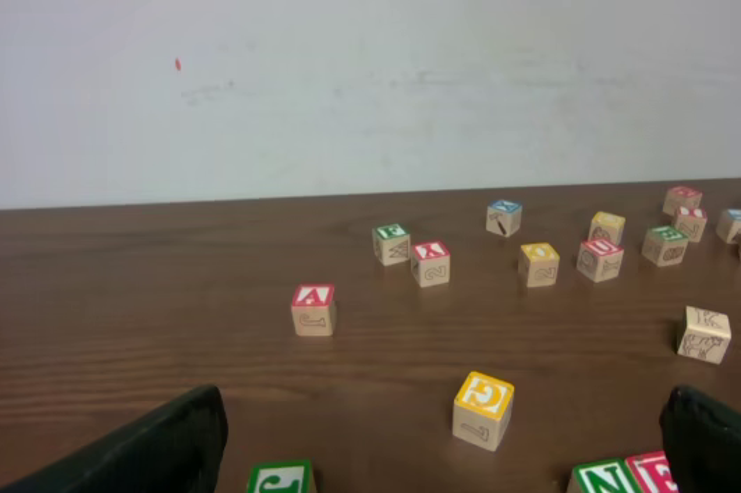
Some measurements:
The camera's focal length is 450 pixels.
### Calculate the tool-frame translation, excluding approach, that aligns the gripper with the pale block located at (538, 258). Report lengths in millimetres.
Right by 91 mm and down by 118 mm

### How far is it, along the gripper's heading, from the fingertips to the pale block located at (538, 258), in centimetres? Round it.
About 30 cm

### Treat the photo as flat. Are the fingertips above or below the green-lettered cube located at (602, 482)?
Above

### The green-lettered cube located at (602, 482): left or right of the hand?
Right

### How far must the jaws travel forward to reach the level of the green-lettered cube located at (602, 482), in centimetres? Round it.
About 8 cm

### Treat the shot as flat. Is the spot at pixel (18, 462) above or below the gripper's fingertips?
Below

